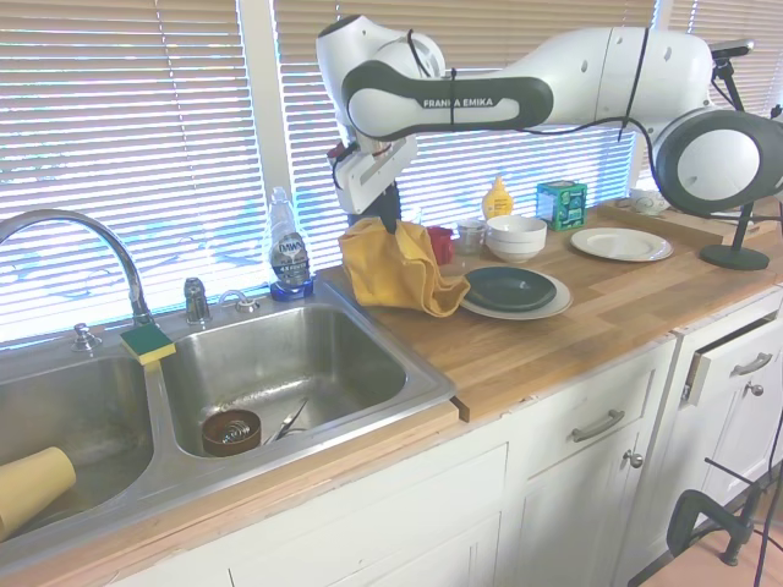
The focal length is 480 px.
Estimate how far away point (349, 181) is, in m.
0.739
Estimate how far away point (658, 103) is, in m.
0.525
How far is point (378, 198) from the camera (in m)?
0.836
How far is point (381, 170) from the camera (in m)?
0.795
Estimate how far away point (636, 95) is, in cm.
52.6
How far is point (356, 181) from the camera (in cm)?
75.0
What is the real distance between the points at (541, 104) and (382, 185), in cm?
32.1
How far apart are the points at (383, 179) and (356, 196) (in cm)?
7.4
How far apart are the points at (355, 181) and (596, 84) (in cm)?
35.8
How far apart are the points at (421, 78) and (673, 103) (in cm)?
29.4
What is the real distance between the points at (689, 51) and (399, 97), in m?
0.310
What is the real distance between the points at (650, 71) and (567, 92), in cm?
8.4
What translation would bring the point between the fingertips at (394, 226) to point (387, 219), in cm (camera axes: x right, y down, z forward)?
-1.3, -1.0, -2.2
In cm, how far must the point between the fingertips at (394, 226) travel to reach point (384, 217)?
3.4
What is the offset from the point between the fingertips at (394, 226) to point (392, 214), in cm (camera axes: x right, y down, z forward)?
-0.5, -1.7, -3.6
